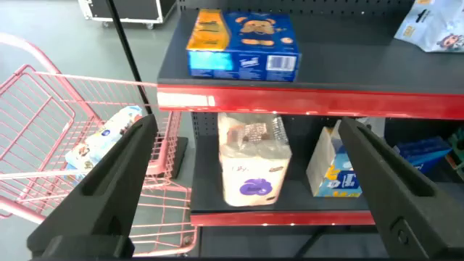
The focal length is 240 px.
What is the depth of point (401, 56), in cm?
44.1
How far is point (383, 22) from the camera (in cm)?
55.2
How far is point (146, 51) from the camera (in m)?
2.325
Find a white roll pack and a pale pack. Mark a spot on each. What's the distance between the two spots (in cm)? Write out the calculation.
White roll pack: at (253, 163), depth ≈ 56.9 cm
Pale pack: at (101, 138), depth ≈ 62.7 cm
Offset across the image ≈ 39.4 cm
Depth offset = 62.7 - 56.9 = 5.8 cm
Distance = √(offset across the image² + depth offset²) = √(39.4² + 5.8²) = 39.8 cm
